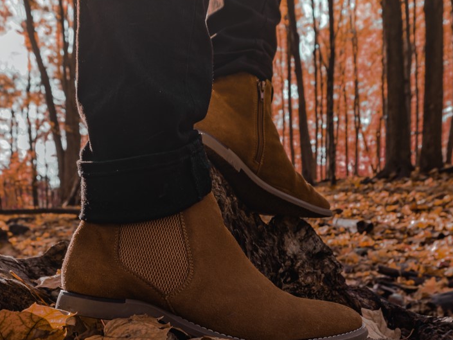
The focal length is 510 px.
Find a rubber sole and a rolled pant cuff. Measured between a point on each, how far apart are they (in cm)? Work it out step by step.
Rubber sole: pixel (189, 326), depth: about 48.0 cm
Rolled pant cuff: pixel (144, 186), depth: about 46.6 cm
Offset in the image plane: about 13.9 cm
Depth offset = 48.0 - 46.6 = 1.4 cm
Total distance = sqrt(offset in the image plane^2 + depth offset^2) = sqrt(13.9^2 + 1.4^2) = 14.0 cm
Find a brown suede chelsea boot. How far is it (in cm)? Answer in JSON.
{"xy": [195, 285], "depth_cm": 48.0}
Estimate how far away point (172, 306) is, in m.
0.478
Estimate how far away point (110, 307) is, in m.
0.482
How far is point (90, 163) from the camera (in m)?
0.476
